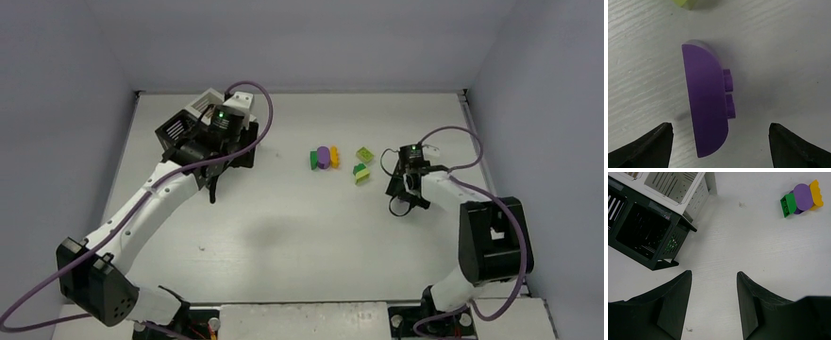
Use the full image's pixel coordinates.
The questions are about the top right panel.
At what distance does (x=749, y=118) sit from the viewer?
0.521 feet

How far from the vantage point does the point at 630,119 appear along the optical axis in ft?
0.518

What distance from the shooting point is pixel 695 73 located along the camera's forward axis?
119 mm

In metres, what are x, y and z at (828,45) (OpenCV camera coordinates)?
(0.068, -0.024, 0.148)

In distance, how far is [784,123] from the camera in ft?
0.525

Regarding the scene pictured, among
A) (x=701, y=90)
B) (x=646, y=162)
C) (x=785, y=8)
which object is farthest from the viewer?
(x=785, y=8)

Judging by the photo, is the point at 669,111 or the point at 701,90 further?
the point at 669,111

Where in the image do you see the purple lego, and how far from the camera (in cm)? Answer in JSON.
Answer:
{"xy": [707, 102], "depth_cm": 12.3}

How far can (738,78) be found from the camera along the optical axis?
0.498ft

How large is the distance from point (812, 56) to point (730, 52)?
52mm

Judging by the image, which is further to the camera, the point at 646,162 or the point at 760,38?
the point at 760,38

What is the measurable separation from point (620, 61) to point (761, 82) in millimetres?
90

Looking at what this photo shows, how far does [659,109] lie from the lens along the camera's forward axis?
15.6 centimetres

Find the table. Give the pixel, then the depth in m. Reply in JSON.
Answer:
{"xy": [829, 42], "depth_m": 0.147}

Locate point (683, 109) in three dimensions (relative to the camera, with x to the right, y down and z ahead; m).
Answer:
(-0.024, 0.017, 0.157)

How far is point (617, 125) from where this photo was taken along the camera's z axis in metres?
0.159

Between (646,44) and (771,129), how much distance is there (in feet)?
0.305

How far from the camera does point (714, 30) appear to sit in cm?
14.4

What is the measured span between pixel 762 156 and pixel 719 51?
0.081 m
